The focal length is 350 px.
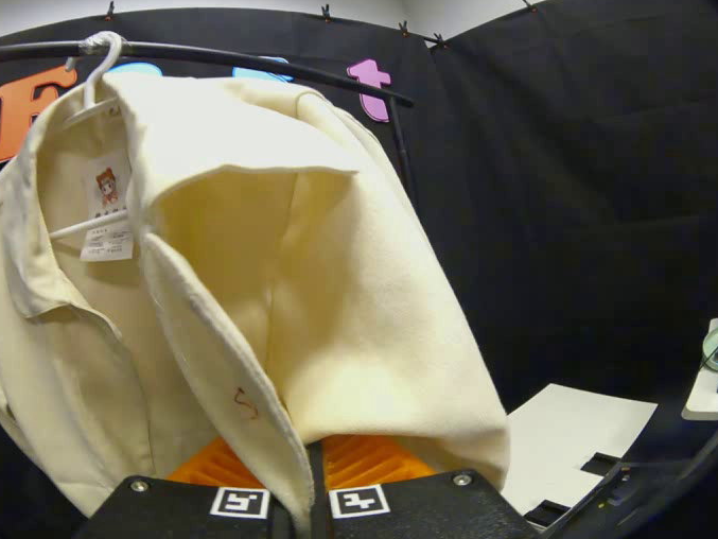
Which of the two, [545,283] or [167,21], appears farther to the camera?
[545,283]

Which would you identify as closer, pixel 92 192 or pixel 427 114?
pixel 92 192

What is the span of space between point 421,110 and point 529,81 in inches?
20.76

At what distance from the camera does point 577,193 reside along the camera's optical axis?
107.9 cm

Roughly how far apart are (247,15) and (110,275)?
1304 mm

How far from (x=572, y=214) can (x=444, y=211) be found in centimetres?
53.1

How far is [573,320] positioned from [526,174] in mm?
680

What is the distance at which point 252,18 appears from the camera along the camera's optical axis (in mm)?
889

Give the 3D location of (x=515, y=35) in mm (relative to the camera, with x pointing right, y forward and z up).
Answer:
(788, 1053, 1128)

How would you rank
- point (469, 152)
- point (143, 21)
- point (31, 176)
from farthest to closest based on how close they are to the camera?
point (469, 152), point (143, 21), point (31, 176)

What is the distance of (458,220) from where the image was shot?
53.43 inches

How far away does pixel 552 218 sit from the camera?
1.179 m

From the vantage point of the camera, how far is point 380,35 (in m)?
1.170

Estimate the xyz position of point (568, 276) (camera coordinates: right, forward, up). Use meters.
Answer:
(0.833, 1.154, -0.050)

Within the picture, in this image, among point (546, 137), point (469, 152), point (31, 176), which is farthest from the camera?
point (469, 152)

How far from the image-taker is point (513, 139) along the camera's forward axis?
4.025 ft

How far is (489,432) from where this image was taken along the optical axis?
4.34 inches

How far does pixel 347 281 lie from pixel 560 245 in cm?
131.0

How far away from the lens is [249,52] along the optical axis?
2.909 ft

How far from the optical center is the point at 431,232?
127.3 cm

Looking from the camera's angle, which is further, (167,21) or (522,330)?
(522,330)

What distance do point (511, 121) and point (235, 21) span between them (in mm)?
1185

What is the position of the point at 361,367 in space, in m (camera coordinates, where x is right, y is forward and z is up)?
(0.002, 0.130, -0.044)
